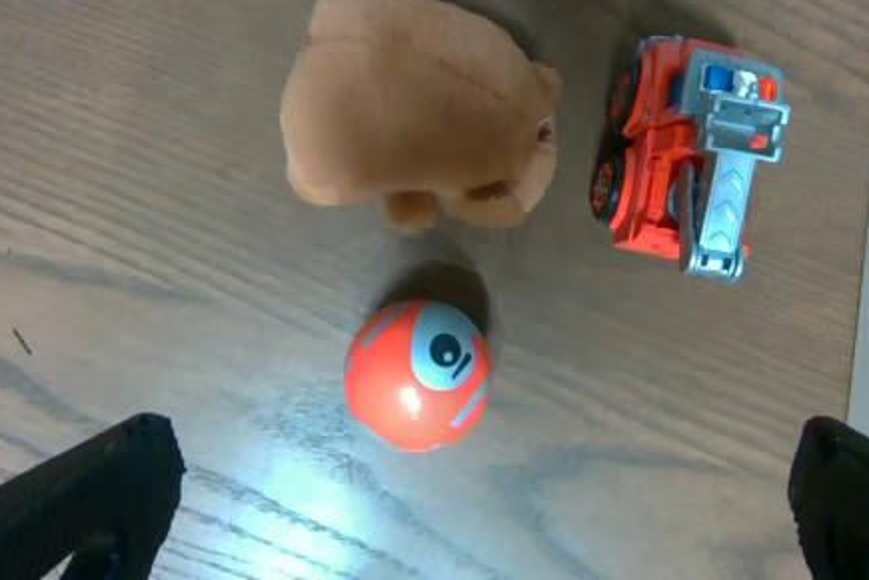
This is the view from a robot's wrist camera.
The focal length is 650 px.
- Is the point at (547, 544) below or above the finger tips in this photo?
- below
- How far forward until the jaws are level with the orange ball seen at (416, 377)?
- 0.115 m
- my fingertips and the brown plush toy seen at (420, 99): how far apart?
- 0.141 m
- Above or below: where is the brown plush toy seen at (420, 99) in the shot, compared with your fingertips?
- above
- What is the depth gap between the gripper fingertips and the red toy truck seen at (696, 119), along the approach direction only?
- 0.160 m
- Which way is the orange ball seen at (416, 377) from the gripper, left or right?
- left
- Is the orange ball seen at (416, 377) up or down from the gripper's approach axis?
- down
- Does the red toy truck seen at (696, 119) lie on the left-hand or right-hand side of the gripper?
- right
